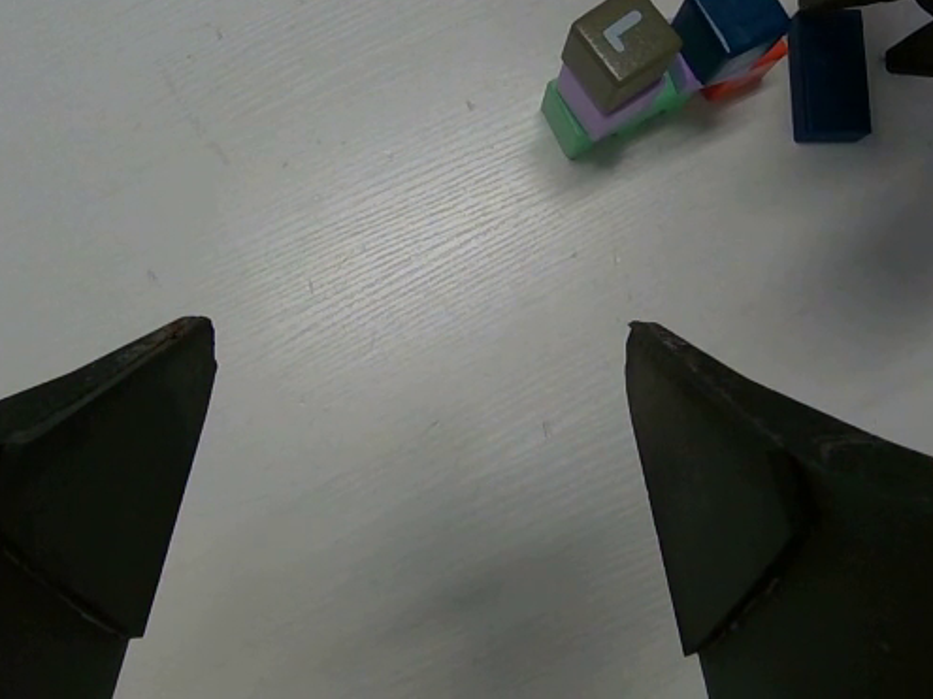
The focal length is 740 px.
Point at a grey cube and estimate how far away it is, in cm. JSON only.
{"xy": [621, 48], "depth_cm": 25.7}
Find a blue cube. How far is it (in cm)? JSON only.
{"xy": [830, 97], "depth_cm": 33.0}
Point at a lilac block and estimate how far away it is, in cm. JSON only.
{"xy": [600, 125], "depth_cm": 29.5}
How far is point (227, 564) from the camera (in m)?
0.318
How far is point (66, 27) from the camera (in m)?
0.360
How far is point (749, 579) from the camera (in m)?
0.089
